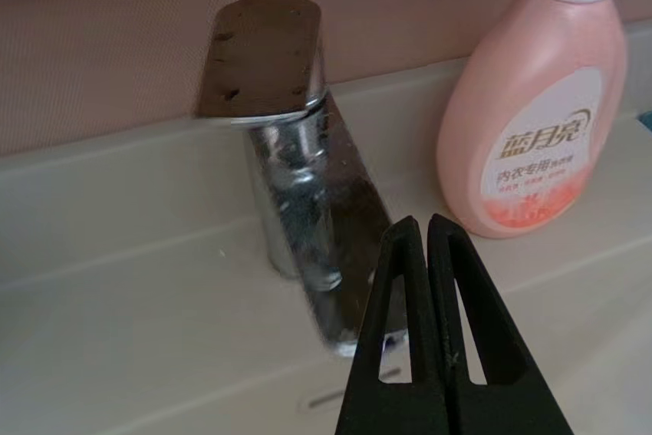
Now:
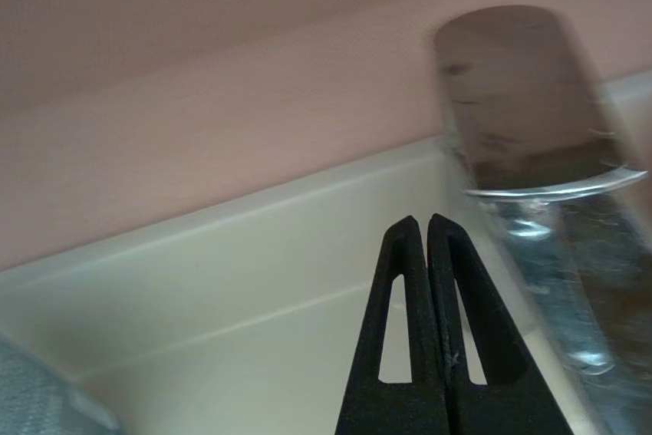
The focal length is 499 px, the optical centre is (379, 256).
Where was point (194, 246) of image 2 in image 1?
[10, 187]
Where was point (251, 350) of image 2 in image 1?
[74, 294]
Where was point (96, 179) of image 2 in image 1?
out of view
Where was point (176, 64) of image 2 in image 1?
out of view
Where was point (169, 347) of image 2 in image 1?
out of view
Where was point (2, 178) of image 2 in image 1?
out of view
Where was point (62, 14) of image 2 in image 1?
out of view
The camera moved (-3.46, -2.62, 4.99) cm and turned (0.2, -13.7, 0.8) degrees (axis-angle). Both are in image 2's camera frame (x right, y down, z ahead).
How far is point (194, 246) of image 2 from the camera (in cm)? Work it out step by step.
In image 1: (10, 187)
Lens distortion: small
With the camera's turn undone = (10, 187) rotated by (-0.2, 13.7, -0.8) degrees = (169, 201)
Shift in y = 201 - 246 = -45 px
Pixels from centre = 201 - 256 = -55 px
Depth = (focal length × move down - pixels from centre × move ahead) / shift = (499 × (-2.62) - (-55) × 4.99) / (-45) = (-1307.38 - (-274.45)) / (-45) = -1032.93 / (-45) = 23.0 cm
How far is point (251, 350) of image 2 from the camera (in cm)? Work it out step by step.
In image 1: (74, 294)
Lens distortion: small
With the camera's turn undone = (74, 294) rotated by (-0.2, 13.7, -0.8) degrees = (220, 295)
Shift in y = 295 - 350 = -55 px
Pixels from centre = 295 - 256 = 39 px
Depth = (focal length × move down - pixels from centre × move ahead) / shift = (499 × (-2.62) - 39 × 4.99) / (-55) = (-1307.38 - 194.61) / (-55) = -1501.99 / (-55) = 27.3 cm
